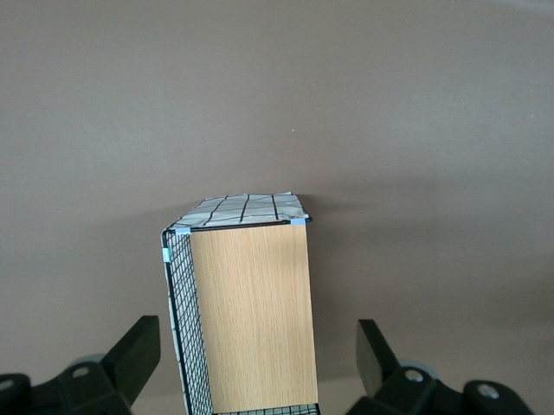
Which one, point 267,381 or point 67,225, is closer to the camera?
point 267,381

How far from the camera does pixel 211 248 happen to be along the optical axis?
386 mm

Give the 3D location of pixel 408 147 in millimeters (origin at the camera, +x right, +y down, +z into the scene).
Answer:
(212, -107, 551)

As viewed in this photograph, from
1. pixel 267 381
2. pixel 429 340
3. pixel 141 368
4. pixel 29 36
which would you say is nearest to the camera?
pixel 141 368

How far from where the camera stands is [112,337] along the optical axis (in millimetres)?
600

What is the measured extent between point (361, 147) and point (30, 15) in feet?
1.802

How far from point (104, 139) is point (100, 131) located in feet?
0.043

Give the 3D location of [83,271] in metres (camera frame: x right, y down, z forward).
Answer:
(-0.333, 0.102, 0.567)

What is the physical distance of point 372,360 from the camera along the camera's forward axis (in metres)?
0.117

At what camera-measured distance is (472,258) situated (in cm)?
58.5

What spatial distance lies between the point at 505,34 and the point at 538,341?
54.1 cm

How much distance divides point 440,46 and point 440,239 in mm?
315

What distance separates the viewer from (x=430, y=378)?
98 millimetres

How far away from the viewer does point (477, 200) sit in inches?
22.40

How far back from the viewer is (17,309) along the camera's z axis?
1.881 ft

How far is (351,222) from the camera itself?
0.569 metres

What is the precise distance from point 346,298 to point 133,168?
423 millimetres

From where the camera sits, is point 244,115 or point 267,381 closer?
point 267,381

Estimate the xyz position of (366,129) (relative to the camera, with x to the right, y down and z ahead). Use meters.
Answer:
(0.142, -0.135, 0.546)

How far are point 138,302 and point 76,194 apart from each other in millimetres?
208

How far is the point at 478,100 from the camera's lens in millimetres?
545

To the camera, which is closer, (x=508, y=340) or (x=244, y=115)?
(x=244, y=115)

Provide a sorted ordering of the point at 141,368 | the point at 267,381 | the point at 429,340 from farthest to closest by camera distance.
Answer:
the point at 429,340
the point at 267,381
the point at 141,368
